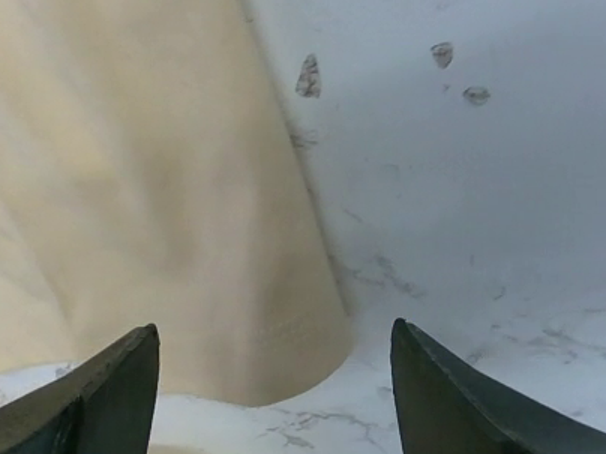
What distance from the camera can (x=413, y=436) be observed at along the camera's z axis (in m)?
0.12

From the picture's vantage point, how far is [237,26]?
0.500 ft

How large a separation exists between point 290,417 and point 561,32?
160 millimetres

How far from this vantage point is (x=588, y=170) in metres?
0.14

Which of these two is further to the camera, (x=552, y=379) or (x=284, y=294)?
(x=284, y=294)

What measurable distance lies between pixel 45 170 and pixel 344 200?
0.366 feet

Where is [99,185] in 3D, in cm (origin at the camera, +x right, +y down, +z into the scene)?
(-7.0, -1.4, 20.0)

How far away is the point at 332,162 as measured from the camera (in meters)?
0.16

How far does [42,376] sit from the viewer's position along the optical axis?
11.11 inches

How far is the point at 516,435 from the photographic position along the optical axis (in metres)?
0.08

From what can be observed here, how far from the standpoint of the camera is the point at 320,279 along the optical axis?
183 millimetres

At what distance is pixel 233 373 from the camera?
0.726 feet

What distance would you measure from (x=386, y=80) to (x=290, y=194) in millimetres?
44

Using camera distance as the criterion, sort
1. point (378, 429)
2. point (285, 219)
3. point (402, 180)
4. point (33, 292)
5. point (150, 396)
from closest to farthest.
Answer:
point (150, 396)
point (402, 180)
point (285, 219)
point (378, 429)
point (33, 292)

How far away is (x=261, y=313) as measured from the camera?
0.656ft

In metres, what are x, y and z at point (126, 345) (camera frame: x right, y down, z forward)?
(-0.038, 0.025, 0.123)

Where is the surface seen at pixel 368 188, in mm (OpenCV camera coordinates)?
(17, -10, 161)

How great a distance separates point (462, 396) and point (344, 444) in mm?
134

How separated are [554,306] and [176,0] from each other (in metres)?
0.13

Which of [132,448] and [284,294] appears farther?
[284,294]

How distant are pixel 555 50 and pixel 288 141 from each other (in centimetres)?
6.9

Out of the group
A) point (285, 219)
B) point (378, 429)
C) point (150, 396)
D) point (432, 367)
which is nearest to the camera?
point (432, 367)

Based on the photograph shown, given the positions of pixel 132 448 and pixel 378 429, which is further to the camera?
pixel 378 429
